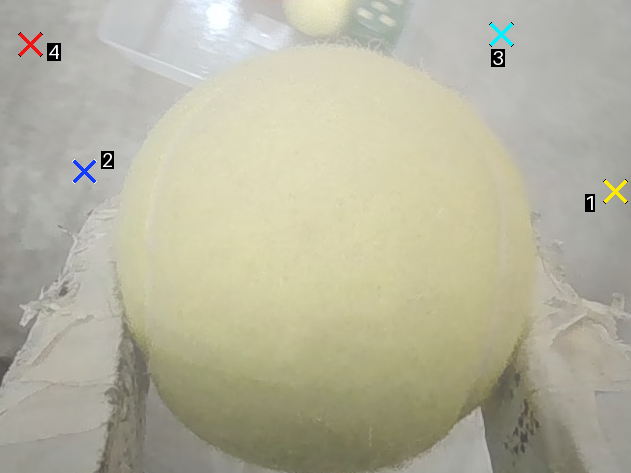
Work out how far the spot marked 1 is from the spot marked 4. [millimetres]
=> Best guess: 616 millimeters.
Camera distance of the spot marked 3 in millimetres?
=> I'd say 658 millimeters.
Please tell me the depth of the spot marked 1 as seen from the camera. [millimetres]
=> That's 648 millimeters.
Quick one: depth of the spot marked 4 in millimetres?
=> About 640 millimeters from the camera.
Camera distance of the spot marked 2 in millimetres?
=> Roughly 629 millimeters from the viewpoint.
